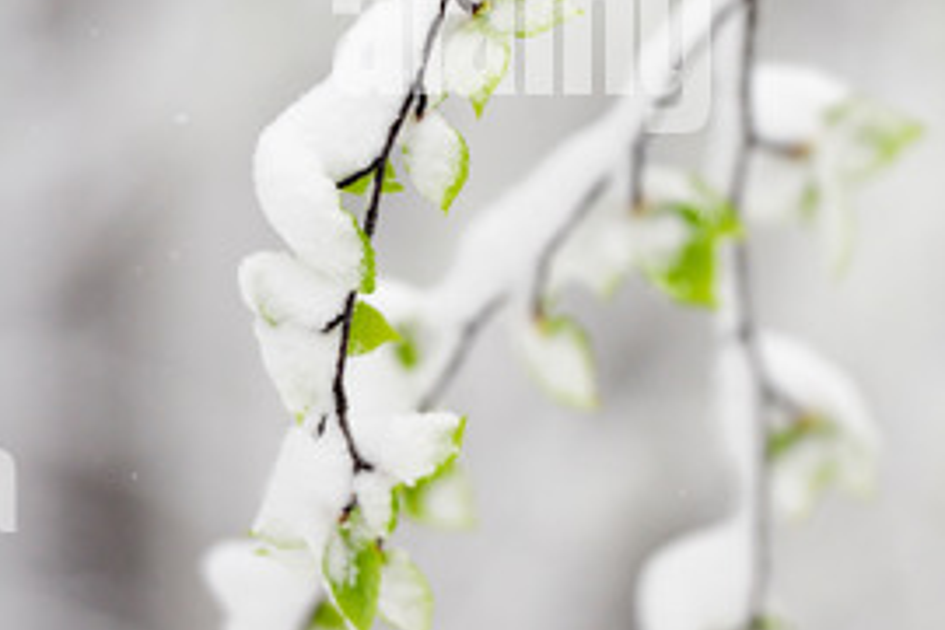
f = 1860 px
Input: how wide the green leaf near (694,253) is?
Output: 0.024 m.
